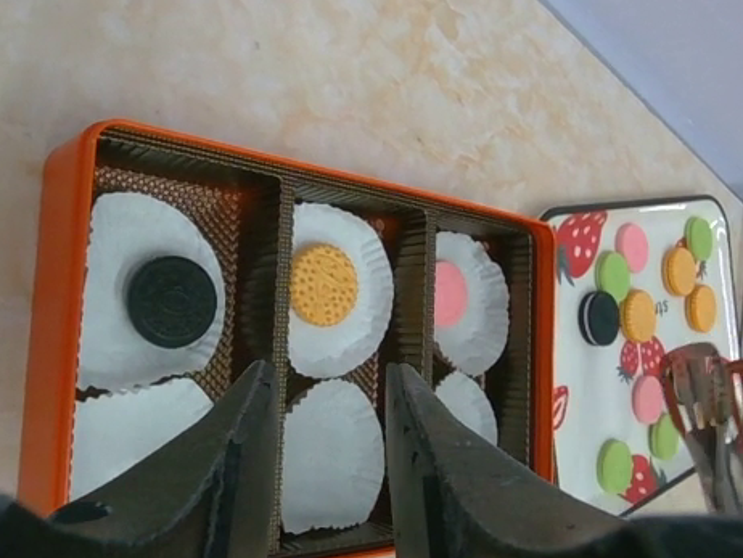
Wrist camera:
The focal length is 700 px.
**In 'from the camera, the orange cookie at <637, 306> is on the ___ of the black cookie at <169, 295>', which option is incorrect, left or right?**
left

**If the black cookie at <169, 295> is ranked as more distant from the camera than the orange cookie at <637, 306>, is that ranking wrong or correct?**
wrong

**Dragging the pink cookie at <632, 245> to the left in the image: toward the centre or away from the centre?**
toward the centre

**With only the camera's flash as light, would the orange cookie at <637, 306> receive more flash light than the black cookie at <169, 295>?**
no

